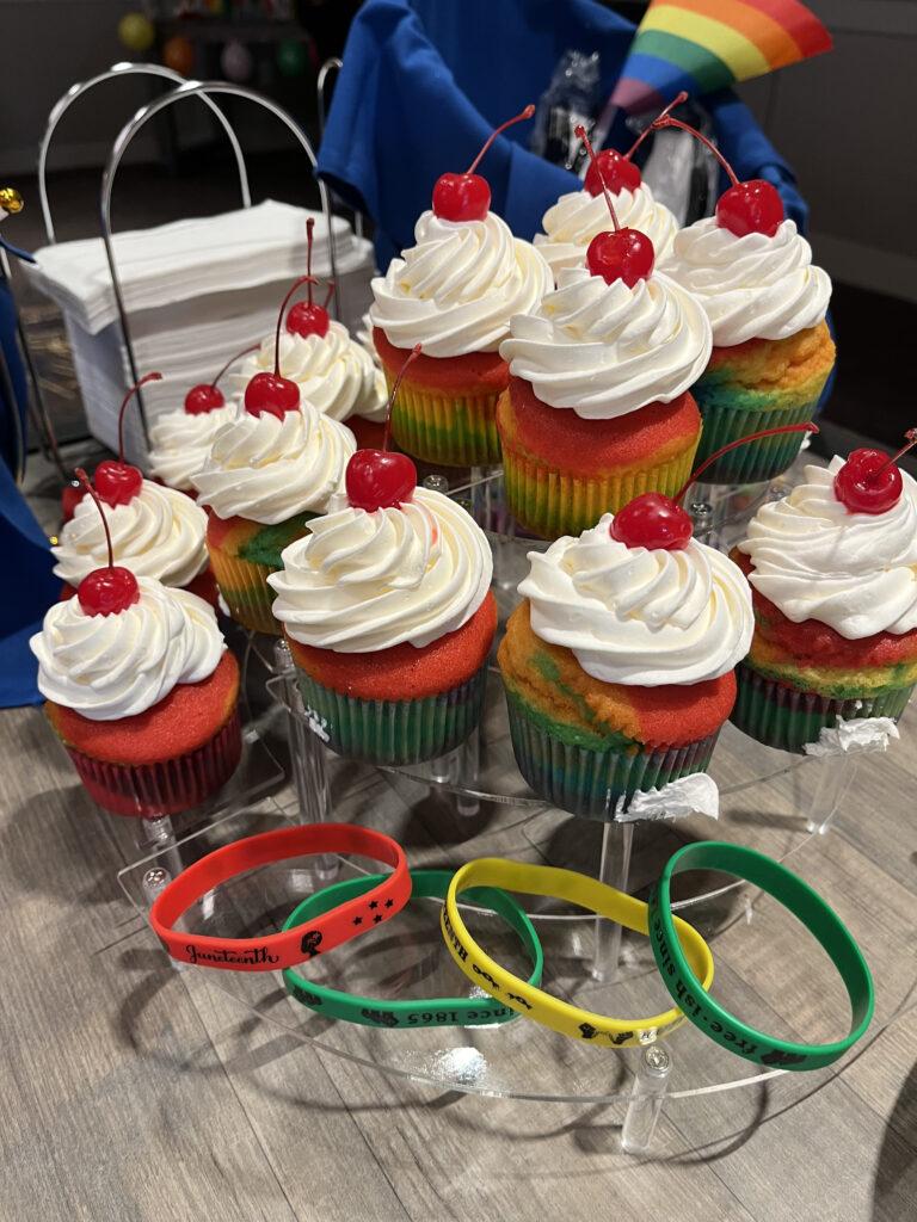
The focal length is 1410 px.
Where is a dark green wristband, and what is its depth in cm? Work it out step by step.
Location: (411, 1007)
Edge pixels: (284, 973), (541, 951)
Apparent size = sqrt((541 - 284)**2 + (973 - 951)**2) = 258 px
Physical size ~ 7.7 cm
Distance = focal length * physical size / apparent size = 1410 * 7.7 / 258 = 42.1 cm
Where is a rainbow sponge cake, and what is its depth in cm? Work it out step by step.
Location: (620, 666)
Edge pixels: (559, 806), (691, 542)
Apparent size = sqrt((691 - 559)**2 + (806 - 542)**2) = 295 px
Physical size ~ 7.8 cm
Distance = focal length * physical size / apparent size = 1410 * 7.8 / 295 = 37.3 cm
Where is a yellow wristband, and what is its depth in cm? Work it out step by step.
Location: (537, 997)
Edge pixels: (447, 894), (683, 1016)
Apparent size = sqrt((683 - 447)**2 + (1016 - 894)**2) = 266 px
Physical size ~ 7.8 cm
Distance = focal length * physical size / apparent size = 1410 * 7.8 / 266 = 41.3 cm
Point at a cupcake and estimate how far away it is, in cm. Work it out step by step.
Location: (756, 326)
Edge pixels: (693, 129), (765, 477)
Apparent size = sqrt((765 - 693)**2 + (477 - 129)**2) = 355 px
Physical size ~ 11.0 cm
Distance = focal length * physical size / apparent size = 1410 * 11.0 / 355 = 43.7 cm
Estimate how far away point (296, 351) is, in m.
0.506
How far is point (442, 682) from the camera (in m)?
0.402
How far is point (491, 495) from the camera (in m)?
0.524
